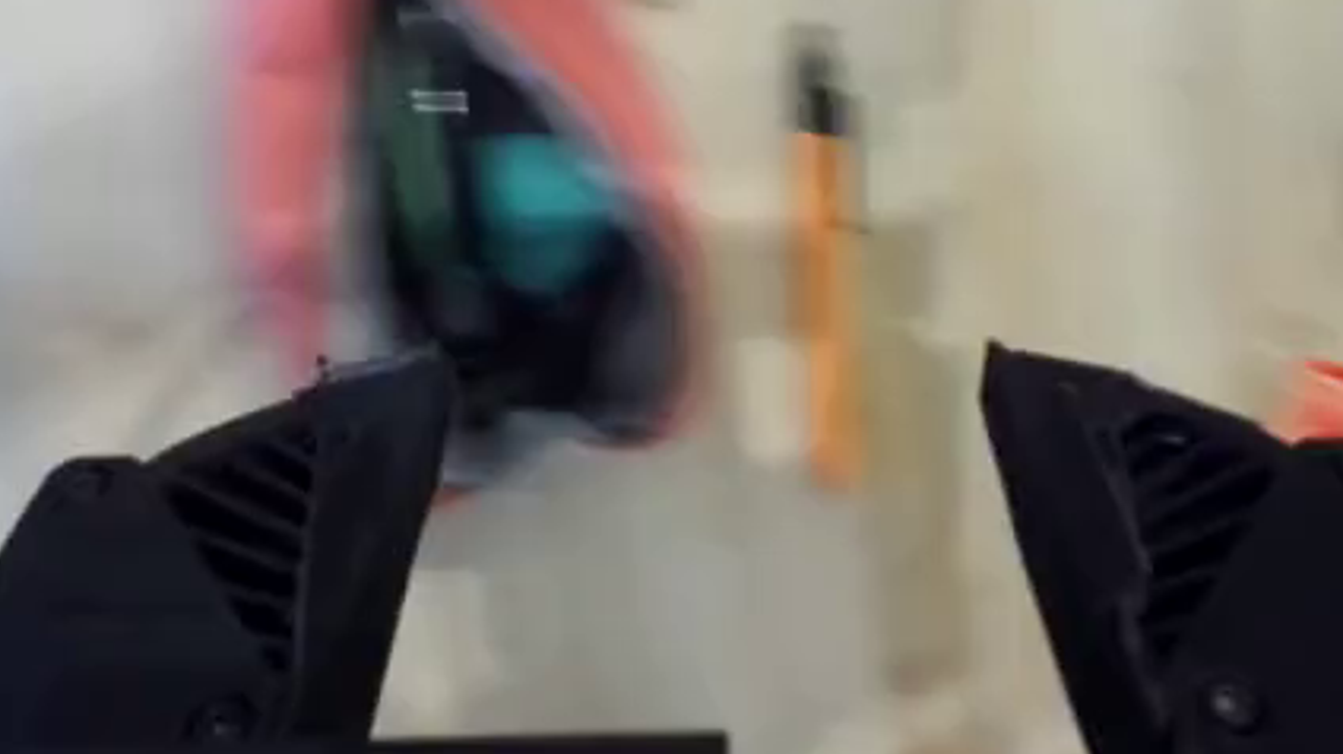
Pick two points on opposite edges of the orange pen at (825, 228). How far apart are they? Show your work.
Actual size: about 14.0 cm
Endpoints: (820, 39), (832, 485)
Apparent size = sqrt((832 - 820)^2 + (485 - 39)^2) = 446 px
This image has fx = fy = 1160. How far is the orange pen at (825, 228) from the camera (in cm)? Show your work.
Depth = focal length * actual size / apparent size = 1160 * 14.0 / 446 = 36.4 cm
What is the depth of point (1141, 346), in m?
0.38
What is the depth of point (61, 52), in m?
0.32
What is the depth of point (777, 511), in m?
0.37
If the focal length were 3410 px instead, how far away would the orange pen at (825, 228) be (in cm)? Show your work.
Depth = focal length * actual size / apparent size = 3410 * 14.0 / 446 = 107.0 cm
